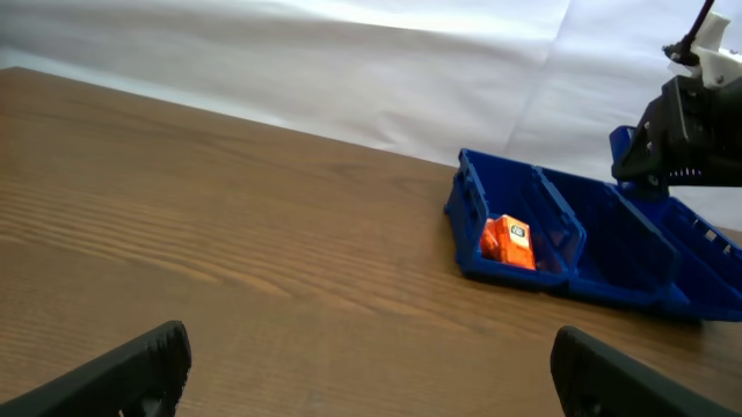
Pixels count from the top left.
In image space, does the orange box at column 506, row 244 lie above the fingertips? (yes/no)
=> Yes.
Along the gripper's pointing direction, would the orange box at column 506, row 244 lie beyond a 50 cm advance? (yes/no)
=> no
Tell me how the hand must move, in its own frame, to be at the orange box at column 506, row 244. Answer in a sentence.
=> The TCP reaches the orange box at column 506, row 244 after a tool-frame translation of 12.9 cm to the right, 13.0 cm down and 26.5 cm forward.
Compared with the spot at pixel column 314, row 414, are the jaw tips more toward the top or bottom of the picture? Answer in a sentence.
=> The jaw tips are closer to the top edge than the spot at pixel column 314, row 414.
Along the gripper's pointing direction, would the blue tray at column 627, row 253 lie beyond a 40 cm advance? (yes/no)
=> no
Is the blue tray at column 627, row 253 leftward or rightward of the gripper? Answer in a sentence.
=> In this image, the blue tray at column 627, row 253 sits on the gripper's right.
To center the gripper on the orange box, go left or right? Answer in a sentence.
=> The side of the gripper that the orange box is on is the right.
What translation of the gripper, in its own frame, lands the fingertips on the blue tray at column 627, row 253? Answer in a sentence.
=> Using the gripper's own axes, the move from the fingertips to the blue tray at column 627, row 253 is 27.3 cm to the right, 15.2 cm down and 29.3 cm forward.
